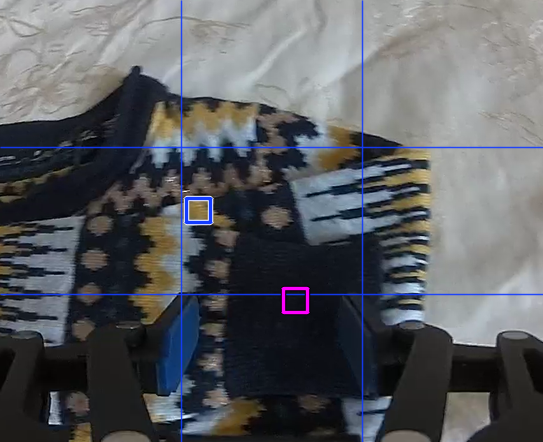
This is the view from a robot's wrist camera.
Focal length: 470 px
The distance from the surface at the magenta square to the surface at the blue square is 66 mm.
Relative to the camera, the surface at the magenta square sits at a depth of 200 mm.
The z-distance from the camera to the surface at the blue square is 229 mm.
